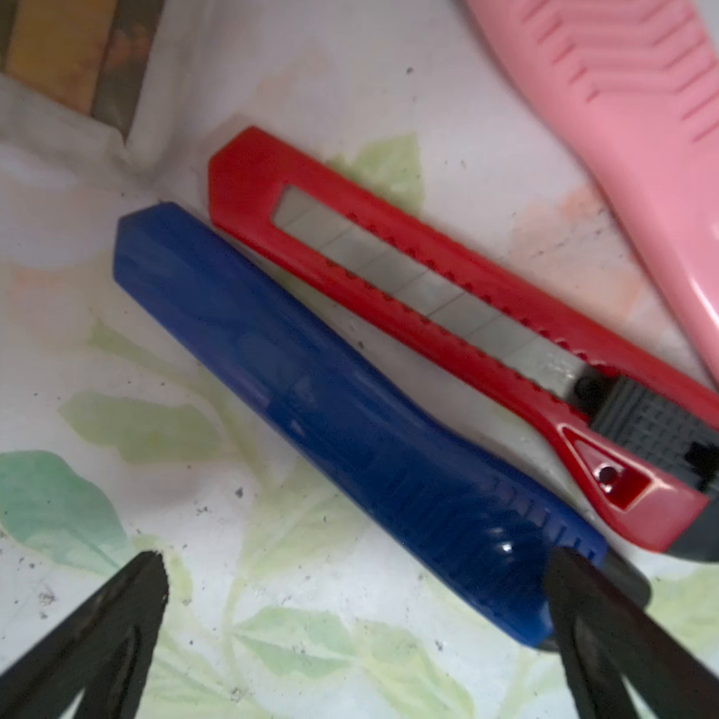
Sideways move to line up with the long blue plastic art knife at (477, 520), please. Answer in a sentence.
Taken left-right from the claw, the long blue plastic art knife at (477, 520) is located 1.1 inches to the right.
